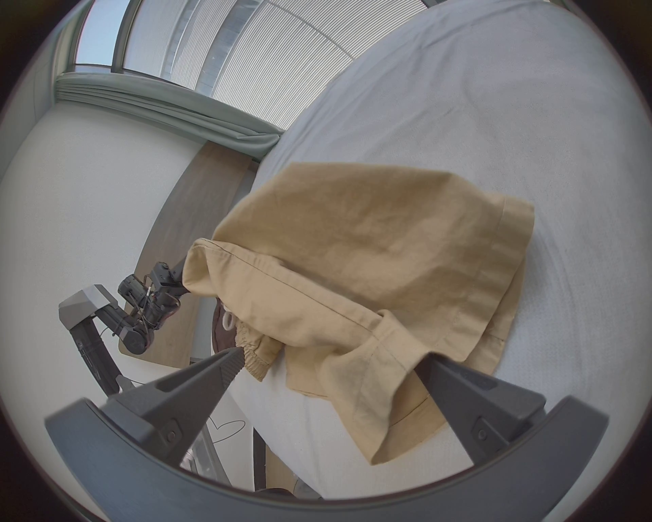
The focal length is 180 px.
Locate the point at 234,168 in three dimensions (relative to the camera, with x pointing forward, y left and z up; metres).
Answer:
(1.127, 0.675, 0.684)

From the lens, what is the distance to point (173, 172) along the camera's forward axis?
857 millimetres

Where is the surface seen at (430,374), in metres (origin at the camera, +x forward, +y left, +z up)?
(0.068, -0.050, -0.054)

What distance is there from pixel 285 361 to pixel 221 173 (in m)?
1.30

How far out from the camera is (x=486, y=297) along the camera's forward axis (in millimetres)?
83

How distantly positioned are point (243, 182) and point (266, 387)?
1.29 metres

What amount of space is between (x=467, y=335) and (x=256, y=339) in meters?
0.24

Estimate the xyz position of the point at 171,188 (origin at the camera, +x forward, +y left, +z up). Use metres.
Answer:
(0.842, 0.974, 0.461)

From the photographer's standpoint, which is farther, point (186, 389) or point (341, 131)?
point (341, 131)

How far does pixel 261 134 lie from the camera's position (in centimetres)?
103.0

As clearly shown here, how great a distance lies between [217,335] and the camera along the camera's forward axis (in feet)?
1.64

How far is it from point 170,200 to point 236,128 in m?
0.65

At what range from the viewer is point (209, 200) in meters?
0.97

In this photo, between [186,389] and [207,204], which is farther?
[207,204]

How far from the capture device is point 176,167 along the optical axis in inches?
34.42

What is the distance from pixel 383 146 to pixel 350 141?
4.19 inches

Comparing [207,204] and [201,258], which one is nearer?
[201,258]

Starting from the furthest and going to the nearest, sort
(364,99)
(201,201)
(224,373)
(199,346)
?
(201,201), (199,346), (364,99), (224,373)

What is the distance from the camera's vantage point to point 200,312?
2.593 ft

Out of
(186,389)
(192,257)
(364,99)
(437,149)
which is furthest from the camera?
(364,99)

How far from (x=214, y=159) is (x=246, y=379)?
4.475 feet

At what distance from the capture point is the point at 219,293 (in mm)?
225

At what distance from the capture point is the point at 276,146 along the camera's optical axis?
1.01 m
